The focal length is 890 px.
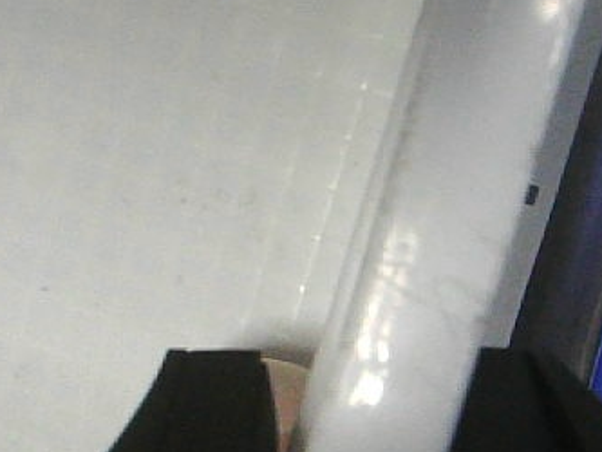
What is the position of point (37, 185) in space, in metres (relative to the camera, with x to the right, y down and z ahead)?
(-0.105, -0.017, 0.364)

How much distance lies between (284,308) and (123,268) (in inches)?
2.56

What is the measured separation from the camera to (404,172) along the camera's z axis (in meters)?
0.09

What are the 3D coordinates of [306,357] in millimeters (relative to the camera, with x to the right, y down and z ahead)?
(2, 51, 349)

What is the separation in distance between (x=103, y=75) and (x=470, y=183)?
0.29 metres

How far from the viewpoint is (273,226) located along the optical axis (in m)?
0.34

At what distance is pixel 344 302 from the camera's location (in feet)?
0.30

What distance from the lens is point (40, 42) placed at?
0.37 m

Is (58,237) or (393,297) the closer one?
(393,297)

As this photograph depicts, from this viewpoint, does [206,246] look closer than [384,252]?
No

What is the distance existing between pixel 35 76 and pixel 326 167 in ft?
0.42

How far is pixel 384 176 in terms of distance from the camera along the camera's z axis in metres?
0.09

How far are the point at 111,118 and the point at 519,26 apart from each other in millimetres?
287

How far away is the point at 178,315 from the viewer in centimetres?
34.8

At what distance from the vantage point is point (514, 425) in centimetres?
10.1

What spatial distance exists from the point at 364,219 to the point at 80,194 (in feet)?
0.93

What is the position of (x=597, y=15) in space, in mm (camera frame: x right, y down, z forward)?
(110, -79, 323)

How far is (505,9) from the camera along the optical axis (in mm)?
88

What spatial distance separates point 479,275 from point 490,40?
2.4cm

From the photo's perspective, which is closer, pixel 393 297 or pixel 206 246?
pixel 393 297

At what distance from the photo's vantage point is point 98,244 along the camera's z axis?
0.36 metres
